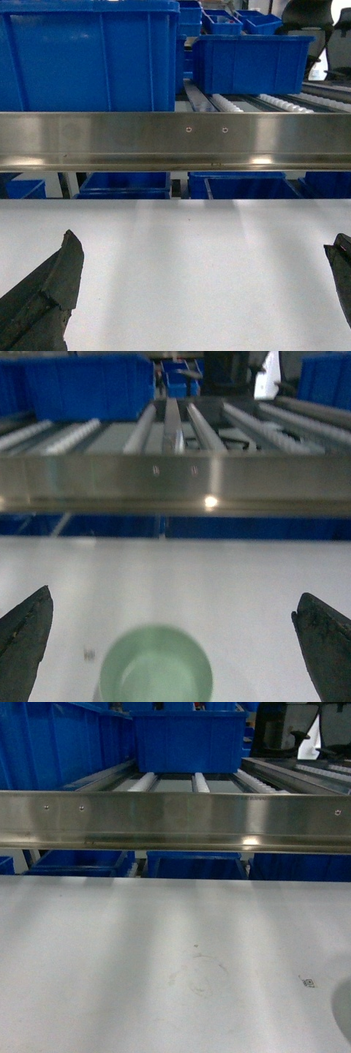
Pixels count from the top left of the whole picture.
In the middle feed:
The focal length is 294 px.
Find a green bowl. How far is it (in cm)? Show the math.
Location: (156, 666)
Edges: (102, 663), (209, 663)
Apparent size = 209 - 102 = 107 px
True size ~ 11.6 cm
Distance = focal length * true size / apparent size = 294 * 11.6 / 107 = 31.9 cm
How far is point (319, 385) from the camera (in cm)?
106.3
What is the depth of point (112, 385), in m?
0.86
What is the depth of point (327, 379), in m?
1.02
